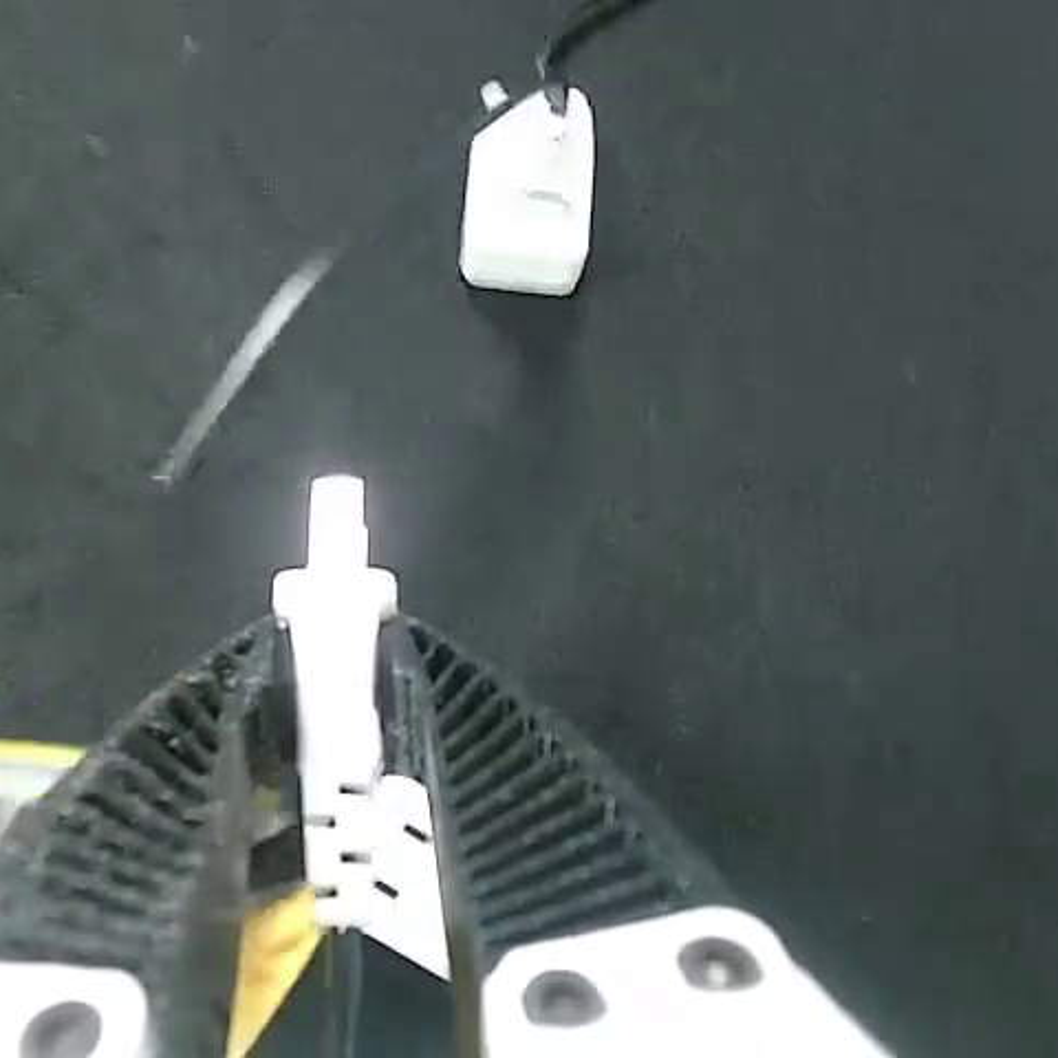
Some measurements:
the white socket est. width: 3.0 centimeters
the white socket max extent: 4.8 centimeters
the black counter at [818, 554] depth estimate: 23.7 centimeters
